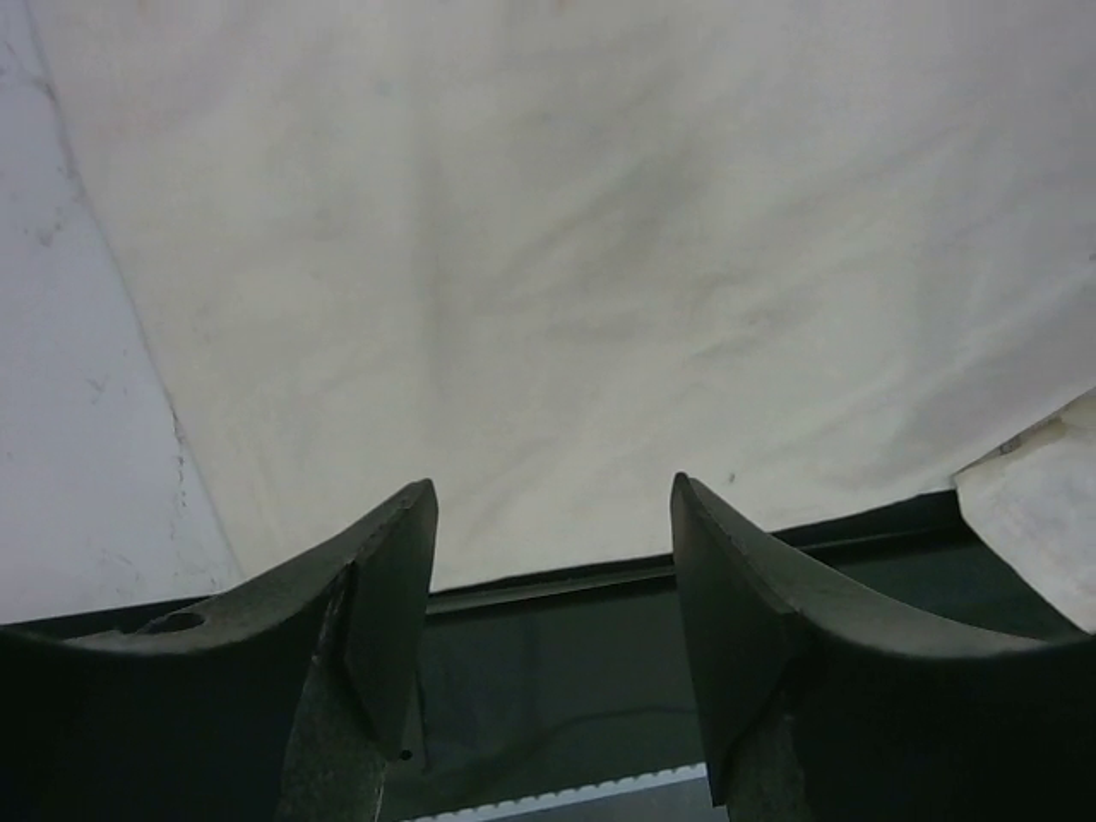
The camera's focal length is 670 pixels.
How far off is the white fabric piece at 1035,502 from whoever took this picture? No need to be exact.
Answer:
Approximately 14 inches.
